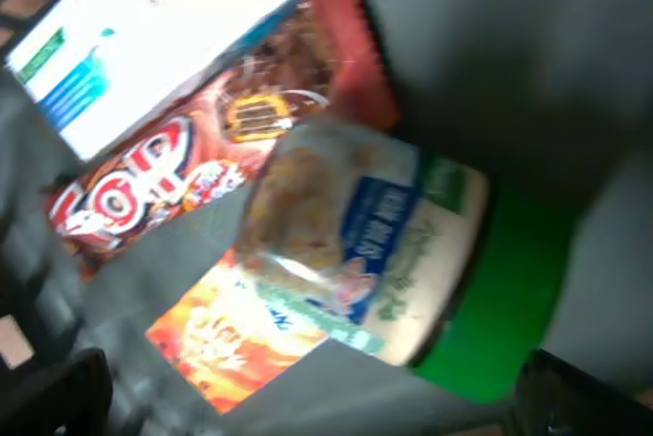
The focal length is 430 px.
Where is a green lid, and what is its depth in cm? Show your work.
Pixel: (521, 313)
Edges: (459, 394), (547, 206)
Apparent size = sqrt((547 - 459)^2 + (394 - 206)^2) = 208 px
True size: about 5.5 cm
Depth = focal length * true size / apparent size = 430 * 5.5 / 208 = 11.4 cm
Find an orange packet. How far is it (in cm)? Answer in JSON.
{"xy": [229, 335], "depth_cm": 17.5}
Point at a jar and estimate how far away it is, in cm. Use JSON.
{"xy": [366, 248], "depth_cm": 10.5}
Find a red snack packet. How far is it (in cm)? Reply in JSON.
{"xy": [168, 161], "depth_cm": 17.4}
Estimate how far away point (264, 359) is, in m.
0.174
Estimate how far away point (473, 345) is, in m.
0.107
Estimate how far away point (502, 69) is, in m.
0.143
